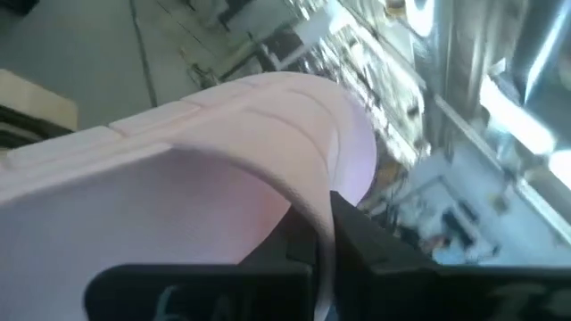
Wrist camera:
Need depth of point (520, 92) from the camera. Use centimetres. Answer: The camera is 281.8 centimetres from point (520, 92).
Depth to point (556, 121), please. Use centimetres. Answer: Roughly 270.9 centimetres from the viewpoint.
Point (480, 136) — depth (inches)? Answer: Point (480, 136) sits about 130.4 inches away.
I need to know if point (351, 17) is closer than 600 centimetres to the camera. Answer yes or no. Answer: yes
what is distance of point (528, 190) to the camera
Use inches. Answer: Around 122.7 inches.
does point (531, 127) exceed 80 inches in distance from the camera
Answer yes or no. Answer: yes
